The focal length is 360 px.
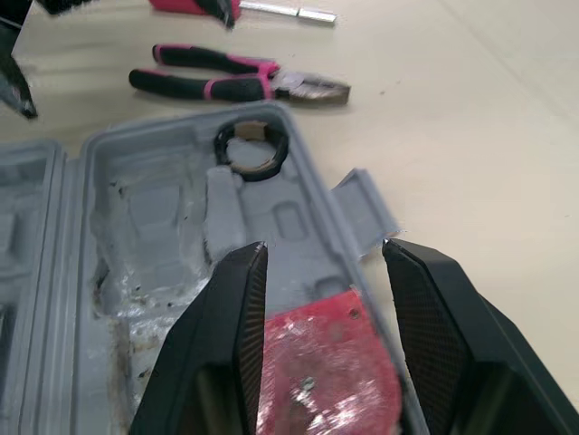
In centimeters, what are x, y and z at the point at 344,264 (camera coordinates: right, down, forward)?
(2.3, 2.1, 16.0)

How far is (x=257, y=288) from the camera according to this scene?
7.9cm

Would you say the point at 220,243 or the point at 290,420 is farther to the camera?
the point at 220,243

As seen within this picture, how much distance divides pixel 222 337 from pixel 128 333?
0.106 metres

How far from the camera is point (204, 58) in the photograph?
0.890 feet

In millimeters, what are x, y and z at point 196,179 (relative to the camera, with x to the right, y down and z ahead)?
(-54, -21, 199)

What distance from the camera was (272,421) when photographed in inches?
4.89

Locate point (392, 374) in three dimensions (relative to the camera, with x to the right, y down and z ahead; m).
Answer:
(0.036, 0.058, 0.130)

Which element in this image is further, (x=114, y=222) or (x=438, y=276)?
(x=114, y=222)

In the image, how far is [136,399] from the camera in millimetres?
132

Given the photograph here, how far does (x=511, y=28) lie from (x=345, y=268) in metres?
0.306

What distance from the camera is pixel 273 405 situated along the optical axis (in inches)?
5.04

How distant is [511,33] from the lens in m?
0.314

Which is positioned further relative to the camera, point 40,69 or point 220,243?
point 40,69

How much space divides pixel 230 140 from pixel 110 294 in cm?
10.9

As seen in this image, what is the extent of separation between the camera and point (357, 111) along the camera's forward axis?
0.245 meters

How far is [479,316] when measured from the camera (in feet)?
0.206

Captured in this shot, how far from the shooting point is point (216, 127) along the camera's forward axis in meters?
0.218

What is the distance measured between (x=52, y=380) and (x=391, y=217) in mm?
153

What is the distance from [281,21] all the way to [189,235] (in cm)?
24.1

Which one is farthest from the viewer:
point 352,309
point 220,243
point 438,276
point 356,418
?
point 220,243

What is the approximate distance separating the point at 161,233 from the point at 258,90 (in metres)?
0.123

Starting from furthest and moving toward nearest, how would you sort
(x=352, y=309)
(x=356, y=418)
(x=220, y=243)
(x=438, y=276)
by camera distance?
1. (x=220, y=243)
2. (x=352, y=309)
3. (x=356, y=418)
4. (x=438, y=276)
